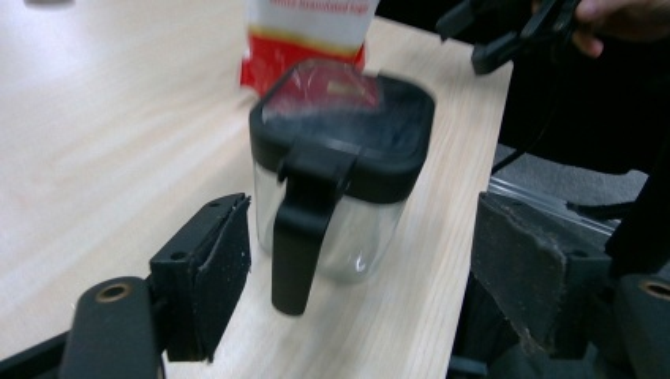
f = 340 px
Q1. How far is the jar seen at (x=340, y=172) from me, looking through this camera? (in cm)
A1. 12.0 centimeters.

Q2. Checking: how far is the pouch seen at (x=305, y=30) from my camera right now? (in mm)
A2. 247 millimeters.

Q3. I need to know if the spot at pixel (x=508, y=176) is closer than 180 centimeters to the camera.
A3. Yes.

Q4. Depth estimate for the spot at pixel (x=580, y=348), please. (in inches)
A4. 2.7 inches.

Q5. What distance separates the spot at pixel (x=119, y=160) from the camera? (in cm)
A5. 23.3 centimeters.

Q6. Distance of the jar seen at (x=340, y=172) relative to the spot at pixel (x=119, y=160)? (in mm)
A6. 188 millimeters.

